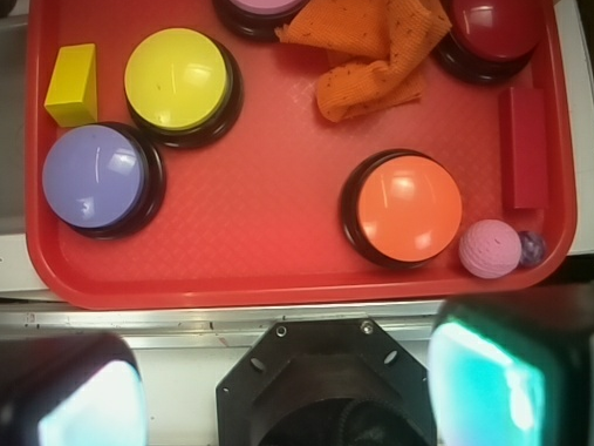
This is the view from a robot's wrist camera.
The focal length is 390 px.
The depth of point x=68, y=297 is twenty-eight centimetres.
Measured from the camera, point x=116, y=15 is thirty centimetres away.
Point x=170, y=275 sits thirty centimetres from the camera.
